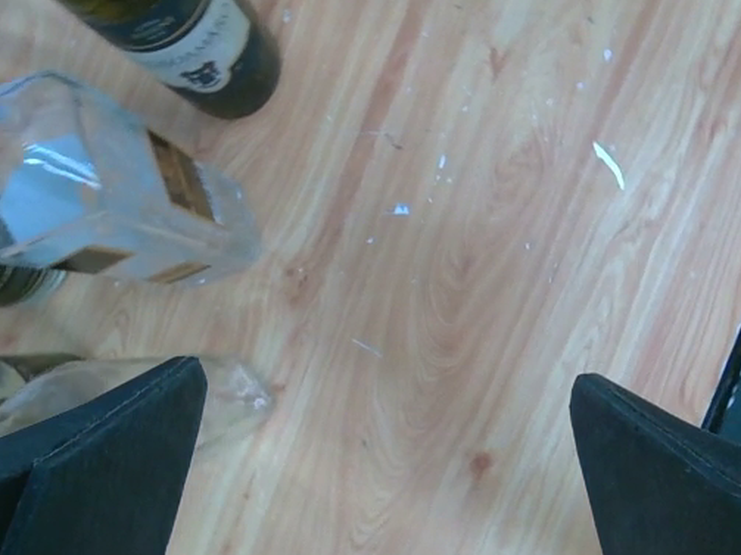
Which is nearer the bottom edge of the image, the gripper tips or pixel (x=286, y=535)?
pixel (x=286, y=535)
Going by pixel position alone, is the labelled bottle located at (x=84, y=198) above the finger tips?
yes
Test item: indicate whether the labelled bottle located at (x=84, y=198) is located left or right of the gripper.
left
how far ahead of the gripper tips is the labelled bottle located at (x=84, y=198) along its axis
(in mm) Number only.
110
